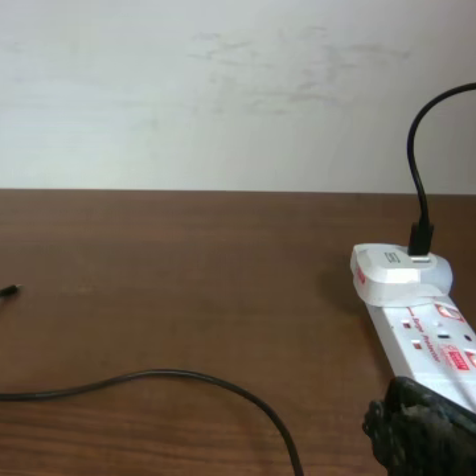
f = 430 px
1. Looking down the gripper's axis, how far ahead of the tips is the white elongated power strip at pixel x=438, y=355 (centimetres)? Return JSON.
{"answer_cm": 16.8}
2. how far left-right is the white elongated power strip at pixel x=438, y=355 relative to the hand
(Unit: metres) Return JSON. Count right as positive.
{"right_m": 0.181}
